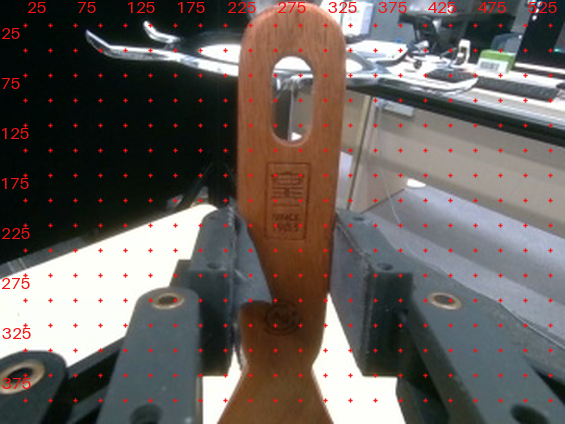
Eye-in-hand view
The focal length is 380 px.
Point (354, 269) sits 9 centimetres from the camera.
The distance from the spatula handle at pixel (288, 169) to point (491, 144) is 170 centimetres.
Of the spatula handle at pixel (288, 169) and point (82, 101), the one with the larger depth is point (82, 101).
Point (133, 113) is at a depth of 107 centimetres.
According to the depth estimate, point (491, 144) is 157 centimetres from the camera.
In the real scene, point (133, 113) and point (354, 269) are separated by 113 centimetres, point to point.
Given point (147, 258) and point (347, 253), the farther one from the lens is point (147, 258).
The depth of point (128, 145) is 110 centimetres.
